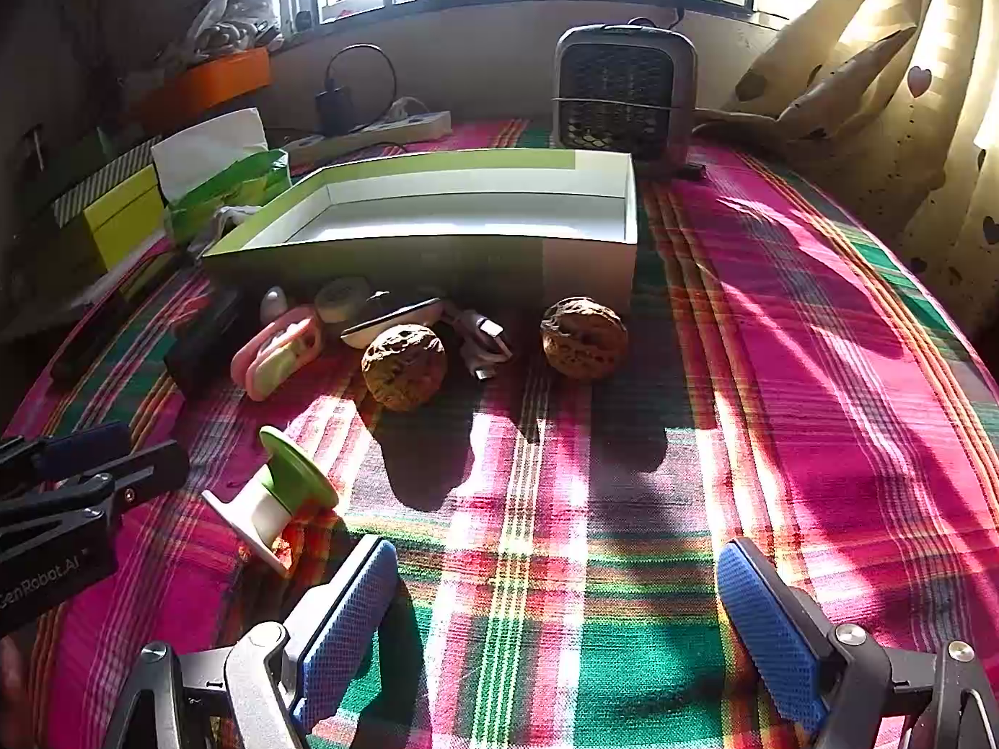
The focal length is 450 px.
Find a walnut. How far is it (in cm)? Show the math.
Position in the image: (582, 334)
Edges: (542, 319), (622, 358)
Size in the image = √((622 − 542)² + (358 − 319)²) = 89 px
Actual size ≈ 3.2 cm
Distance = focal length × actual size ÷ size in the image = 450 × 3.2 ÷ 89 = 16.2 cm
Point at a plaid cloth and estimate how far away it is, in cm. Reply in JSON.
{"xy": [557, 702], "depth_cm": 9.3}
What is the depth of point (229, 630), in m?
0.098
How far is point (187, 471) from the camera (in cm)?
13.5
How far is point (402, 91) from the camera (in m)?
0.528
